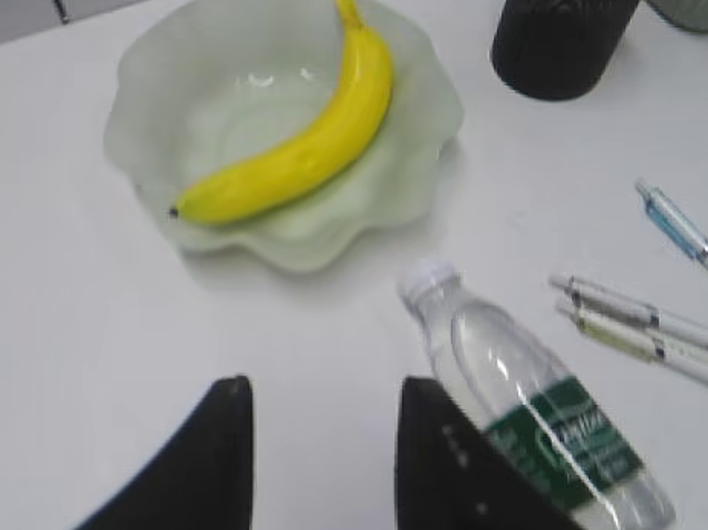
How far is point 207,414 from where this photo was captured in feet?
0.335

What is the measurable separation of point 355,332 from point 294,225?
7.9 centimetres

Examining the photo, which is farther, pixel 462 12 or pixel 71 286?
pixel 462 12

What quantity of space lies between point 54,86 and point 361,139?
220 mm

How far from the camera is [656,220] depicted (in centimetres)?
47.7

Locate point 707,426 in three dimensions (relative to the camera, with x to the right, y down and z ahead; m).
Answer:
(0.188, 0.086, 0.422)

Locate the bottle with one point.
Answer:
[537, 413]

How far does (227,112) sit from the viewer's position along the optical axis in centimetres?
49.3

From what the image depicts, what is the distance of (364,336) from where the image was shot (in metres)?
0.433

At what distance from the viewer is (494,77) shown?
52.1 cm

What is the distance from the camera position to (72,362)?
419 mm

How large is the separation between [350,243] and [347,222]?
0.64 inches

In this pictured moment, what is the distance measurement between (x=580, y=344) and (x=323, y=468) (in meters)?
0.162

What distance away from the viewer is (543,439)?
36.3 cm

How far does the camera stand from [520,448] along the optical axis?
0.366 metres

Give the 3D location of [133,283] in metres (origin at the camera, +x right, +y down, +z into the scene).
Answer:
(-0.131, 0.011, 0.441)

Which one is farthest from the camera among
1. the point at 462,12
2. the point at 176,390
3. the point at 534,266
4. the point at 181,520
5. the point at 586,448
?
the point at 462,12
